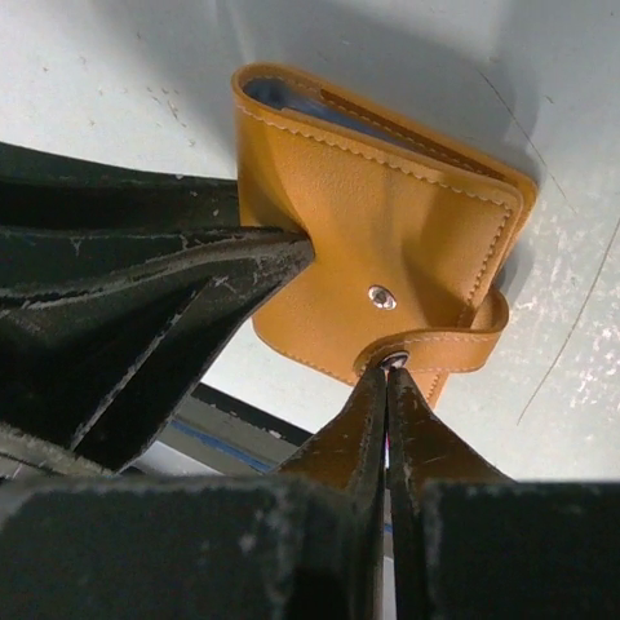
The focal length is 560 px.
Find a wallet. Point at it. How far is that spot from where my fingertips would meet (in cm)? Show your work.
Where the fingertips would meet: at (387, 376), depth: about 14.9 cm
Wallet: at (410, 207), depth: about 13.0 cm
Forward = object depth - fingertip depth = 13.0 - 14.9 = -1.9 cm
Right of the fingertips: about 0.5 cm
Down from the fingertips: about -4.2 cm
Total distance = sqrt(forward^2 + right^2 + down^2) = sqrt((-1.9)^2 + 0.5^2 + (-4.2)^2) = 4.6 cm
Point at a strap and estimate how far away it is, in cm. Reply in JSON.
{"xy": [451, 349], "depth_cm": 15.4}
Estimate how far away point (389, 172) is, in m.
0.124
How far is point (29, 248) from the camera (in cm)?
9.8
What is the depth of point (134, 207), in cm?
13.5
